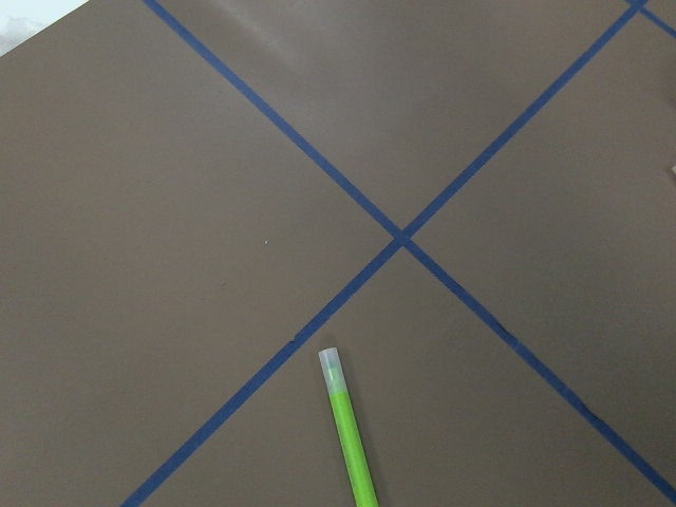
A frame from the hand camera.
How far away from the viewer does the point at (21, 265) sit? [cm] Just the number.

41.5

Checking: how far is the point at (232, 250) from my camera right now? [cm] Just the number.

43.3

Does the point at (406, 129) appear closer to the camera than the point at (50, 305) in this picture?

No

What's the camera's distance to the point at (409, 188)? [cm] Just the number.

46.5

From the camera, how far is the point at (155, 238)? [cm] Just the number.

43.1

